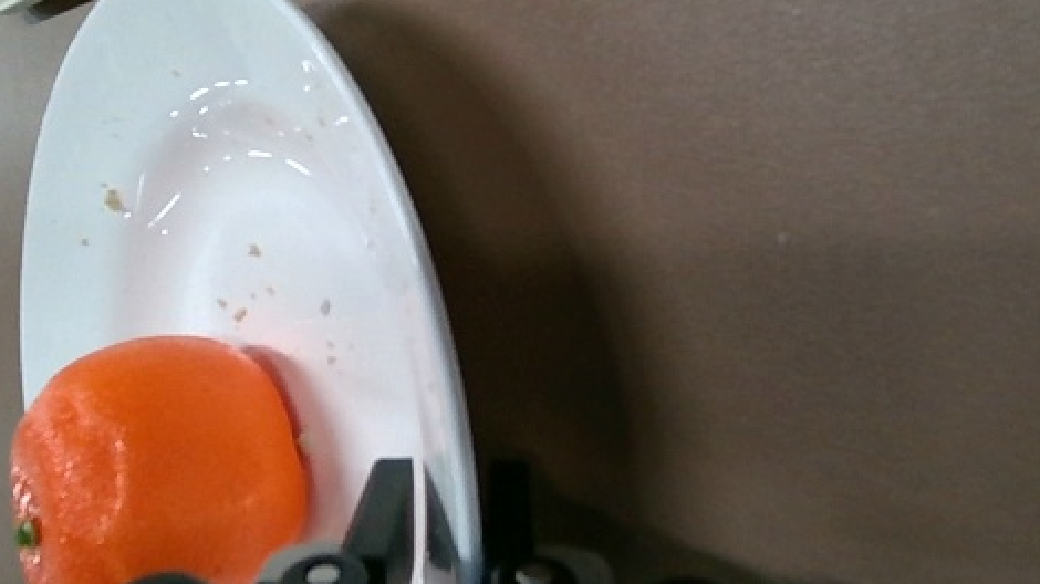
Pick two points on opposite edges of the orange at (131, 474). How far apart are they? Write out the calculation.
True size ~ 6.4 cm
Edges: (11, 484), (300, 461)
Size in the image = sqrt((300 - 11)**2 + (484 - 461)**2) = 290 px
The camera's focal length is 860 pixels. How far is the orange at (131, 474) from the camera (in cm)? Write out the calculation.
Depth = focal length * true size / size in the image = 860 * 6.4 / 290 = 19.0 cm
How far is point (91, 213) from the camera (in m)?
0.257
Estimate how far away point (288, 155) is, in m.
0.208
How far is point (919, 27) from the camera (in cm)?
11.3
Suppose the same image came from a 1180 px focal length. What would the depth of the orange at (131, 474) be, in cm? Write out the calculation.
Depth = focal length * true size / size in the image = 1180 * 6.4 / 290 = 26.0 cm
